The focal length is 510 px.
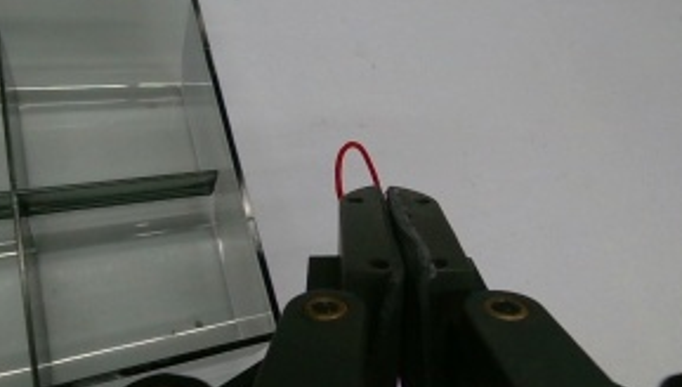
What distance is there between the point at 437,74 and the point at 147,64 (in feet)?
0.466

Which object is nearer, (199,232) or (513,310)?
(513,310)

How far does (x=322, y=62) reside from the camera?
0.810 ft

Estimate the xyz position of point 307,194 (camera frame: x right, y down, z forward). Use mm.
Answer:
(-14, 1, 213)

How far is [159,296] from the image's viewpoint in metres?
0.173

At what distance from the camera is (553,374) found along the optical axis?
60 millimetres

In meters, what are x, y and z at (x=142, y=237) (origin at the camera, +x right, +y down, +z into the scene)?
(-0.069, 0.015, 0.180)

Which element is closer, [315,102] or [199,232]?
[199,232]

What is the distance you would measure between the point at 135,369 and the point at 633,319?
0.731 ft

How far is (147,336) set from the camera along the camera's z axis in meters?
0.167

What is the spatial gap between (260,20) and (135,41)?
58 mm

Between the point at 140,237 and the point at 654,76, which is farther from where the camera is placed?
the point at 654,76

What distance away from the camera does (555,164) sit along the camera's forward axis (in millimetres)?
271

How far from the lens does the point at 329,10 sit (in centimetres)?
26.3

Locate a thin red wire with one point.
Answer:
(357, 161)

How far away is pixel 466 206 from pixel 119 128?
0.497ft

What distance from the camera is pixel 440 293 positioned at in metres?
0.082

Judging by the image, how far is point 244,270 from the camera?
0.533 ft
